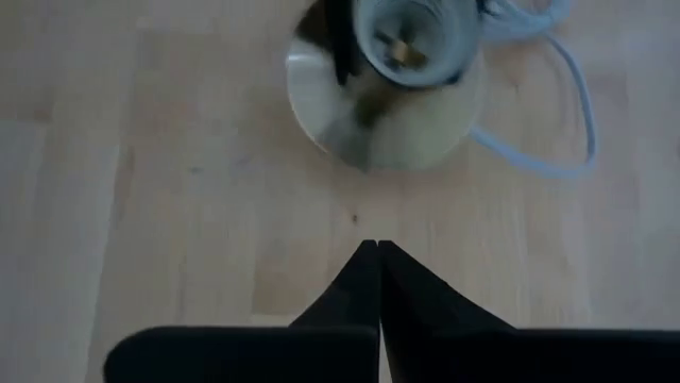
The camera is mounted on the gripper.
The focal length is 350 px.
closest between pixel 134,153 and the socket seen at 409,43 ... the socket seen at 409,43
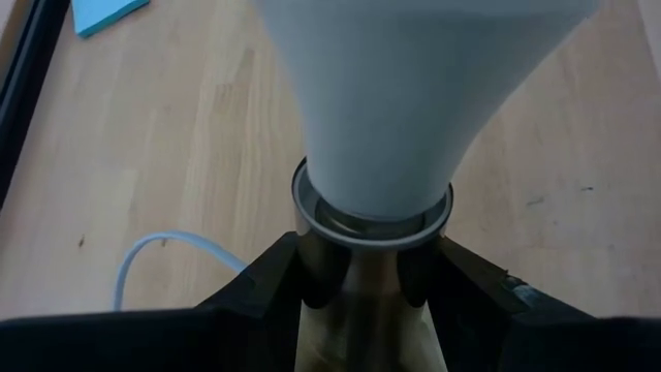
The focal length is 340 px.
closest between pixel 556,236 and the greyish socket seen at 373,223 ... the greyish socket seen at 373,223
